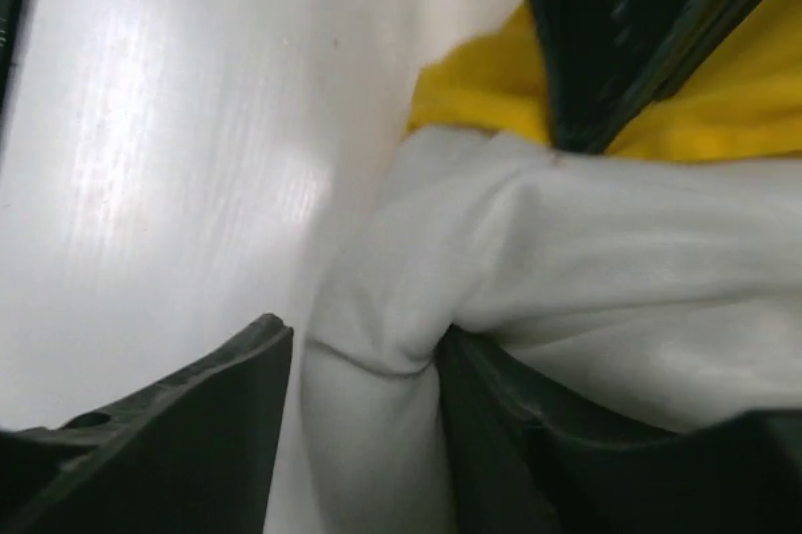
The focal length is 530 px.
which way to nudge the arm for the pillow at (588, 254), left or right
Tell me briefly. For the pillow at (588, 254), it's right.
